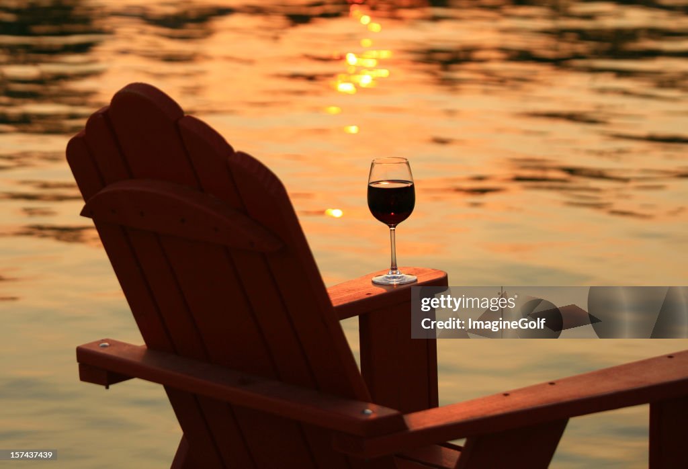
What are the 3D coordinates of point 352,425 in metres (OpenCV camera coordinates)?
(0.02, 0.35, 2.29)

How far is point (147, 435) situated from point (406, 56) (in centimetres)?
902

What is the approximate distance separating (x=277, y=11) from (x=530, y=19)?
12.1 ft

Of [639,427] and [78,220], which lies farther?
[78,220]

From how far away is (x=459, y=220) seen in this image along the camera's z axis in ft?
21.7

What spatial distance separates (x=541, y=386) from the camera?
94.7 inches

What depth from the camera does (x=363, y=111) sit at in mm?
9688

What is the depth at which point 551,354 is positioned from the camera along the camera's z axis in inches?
190

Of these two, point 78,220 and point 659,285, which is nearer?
point 659,285

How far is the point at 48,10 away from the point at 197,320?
55.2 ft

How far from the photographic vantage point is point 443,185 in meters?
7.40

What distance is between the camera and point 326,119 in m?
9.46

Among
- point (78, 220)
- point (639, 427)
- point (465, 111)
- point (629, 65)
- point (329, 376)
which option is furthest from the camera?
point (629, 65)

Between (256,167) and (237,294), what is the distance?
0.33 m

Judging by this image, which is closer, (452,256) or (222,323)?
(222,323)

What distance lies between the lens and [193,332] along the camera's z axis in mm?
2650

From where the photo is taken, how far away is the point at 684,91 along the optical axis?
10.6m

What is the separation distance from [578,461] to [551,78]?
7828mm

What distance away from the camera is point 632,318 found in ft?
16.9

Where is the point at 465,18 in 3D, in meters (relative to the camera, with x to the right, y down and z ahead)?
(1.63, -2.90, 16.78)

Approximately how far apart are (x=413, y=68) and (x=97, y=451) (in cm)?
832

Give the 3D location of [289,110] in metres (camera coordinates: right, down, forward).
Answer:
(-0.42, -0.97, 9.75)

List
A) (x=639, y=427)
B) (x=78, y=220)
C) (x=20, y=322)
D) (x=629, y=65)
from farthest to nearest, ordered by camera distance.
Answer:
(x=629, y=65)
(x=78, y=220)
(x=20, y=322)
(x=639, y=427)
